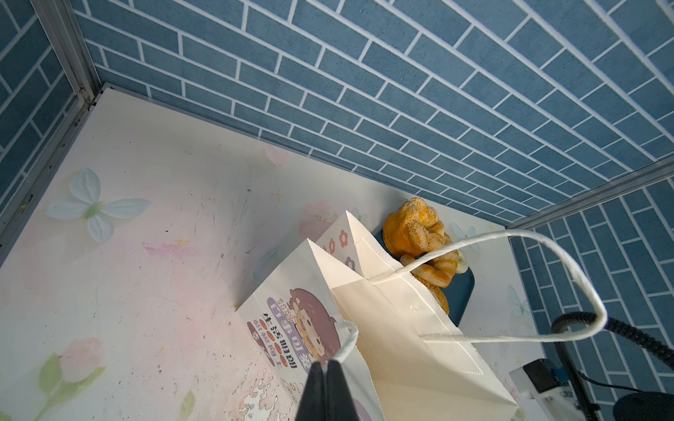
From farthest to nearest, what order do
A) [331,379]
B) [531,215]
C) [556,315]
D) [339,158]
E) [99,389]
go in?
[531,215] → [556,315] → [339,158] → [99,389] → [331,379]

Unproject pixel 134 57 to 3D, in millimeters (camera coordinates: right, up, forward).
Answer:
(-367, 257, 444)

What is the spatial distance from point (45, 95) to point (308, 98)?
0.429m

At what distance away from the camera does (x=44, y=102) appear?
0.383 m

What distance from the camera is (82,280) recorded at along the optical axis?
31.0cm

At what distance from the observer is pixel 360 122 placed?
1.824 ft

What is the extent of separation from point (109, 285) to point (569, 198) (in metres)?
1.127

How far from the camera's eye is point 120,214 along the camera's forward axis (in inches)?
14.47

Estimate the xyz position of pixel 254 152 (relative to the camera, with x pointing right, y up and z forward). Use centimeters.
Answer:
(-18.5, 11.6, 53.8)

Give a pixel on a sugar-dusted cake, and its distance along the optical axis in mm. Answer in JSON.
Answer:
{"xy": [412, 231], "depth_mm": 491}

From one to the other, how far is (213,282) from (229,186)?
0.589 ft

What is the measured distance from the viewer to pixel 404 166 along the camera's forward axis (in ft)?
2.179

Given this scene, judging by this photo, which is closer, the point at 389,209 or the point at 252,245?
the point at 252,245

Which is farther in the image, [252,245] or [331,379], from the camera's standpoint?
[252,245]

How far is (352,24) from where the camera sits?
0.409 m

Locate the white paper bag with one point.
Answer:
(400, 332)

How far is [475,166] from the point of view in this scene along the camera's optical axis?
0.670 m

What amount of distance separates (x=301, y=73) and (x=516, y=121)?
1.494 ft

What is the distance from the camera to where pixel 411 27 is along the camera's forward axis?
412 millimetres
